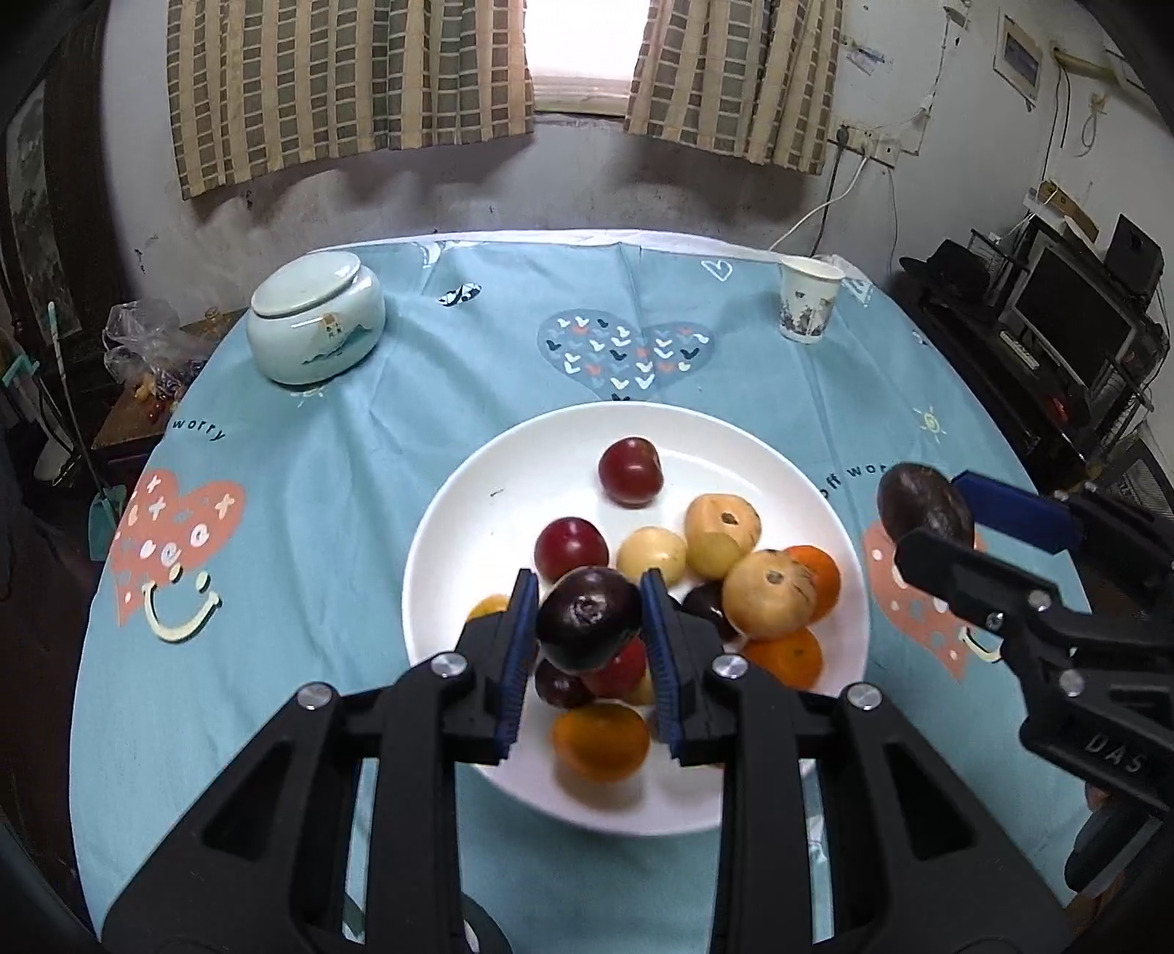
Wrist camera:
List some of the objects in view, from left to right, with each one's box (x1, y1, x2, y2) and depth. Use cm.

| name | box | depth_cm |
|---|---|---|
| white plate | [402, 402, 869, 835] | 25.8 |
| orange fruit | [551, 703, 651, 783] | 16.2 |
| beige round fruit | [616, 526, 687, 587] | 22.6 |
| beige round fruit | [685, 494, 762, 554] | 24.6 |
| beige round fruit | [687, 531, 744, 580] | 22.6 |
| beige round fruit | [722, 550, 817, 639] | 18.5 |
| orange fruit | [742, 628, 823, 691] | 18.8 |
| white paper cup | [779, 256, 845, 344] | 39.1 |
| orange fruit | [784, 545, 842, 622] | 21.5 |

